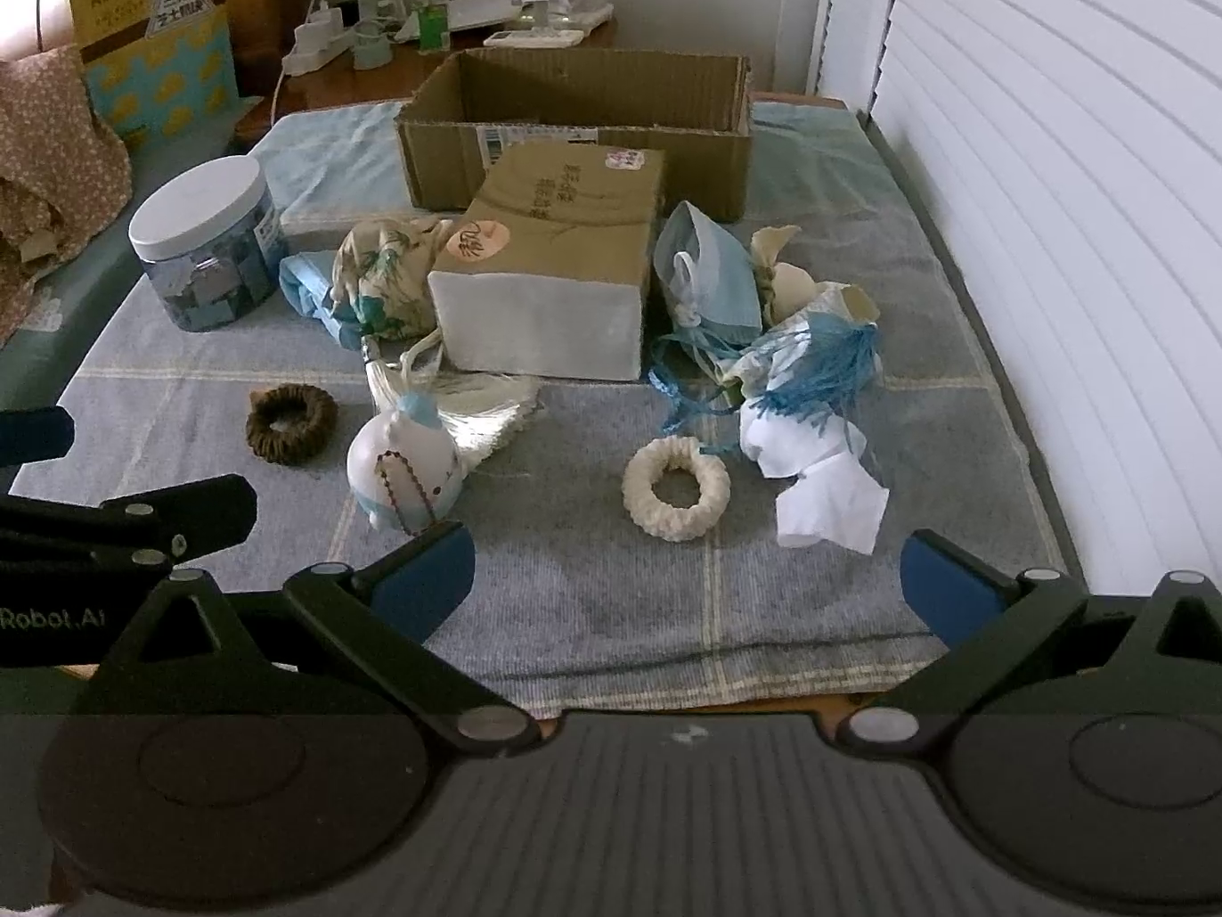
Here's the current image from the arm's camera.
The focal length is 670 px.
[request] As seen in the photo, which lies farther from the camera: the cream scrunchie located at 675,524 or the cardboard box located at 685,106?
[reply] the cardboard box
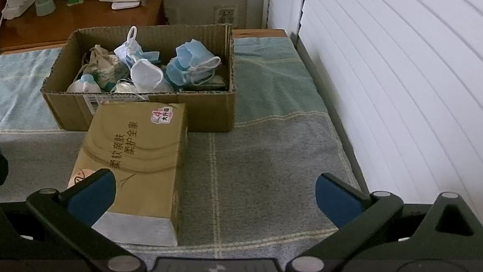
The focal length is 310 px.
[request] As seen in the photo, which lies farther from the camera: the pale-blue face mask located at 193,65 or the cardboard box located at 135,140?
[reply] the pale-blue face mask
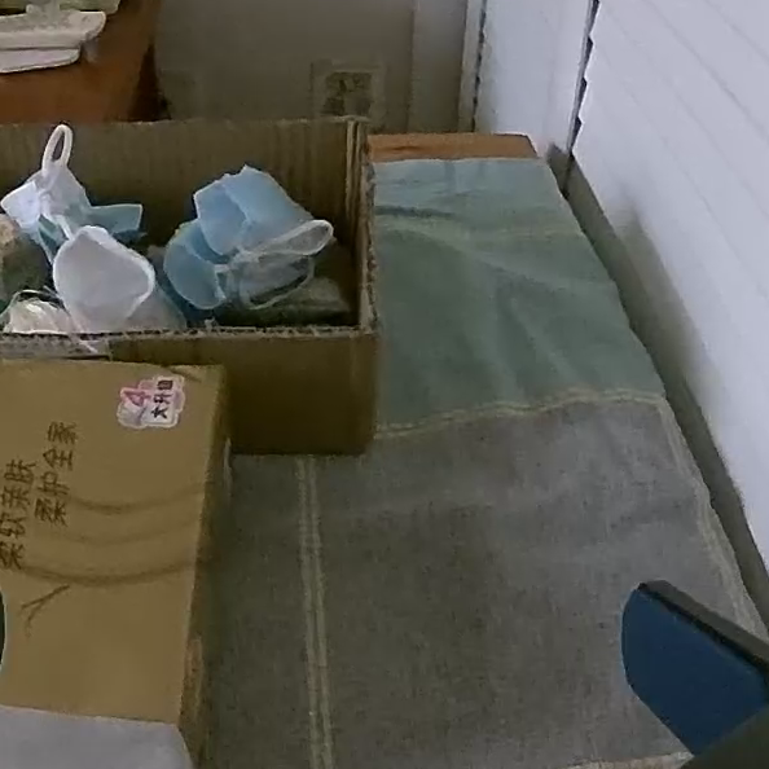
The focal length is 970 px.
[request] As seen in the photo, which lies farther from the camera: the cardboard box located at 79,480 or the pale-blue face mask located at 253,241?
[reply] the pale-blue face mask
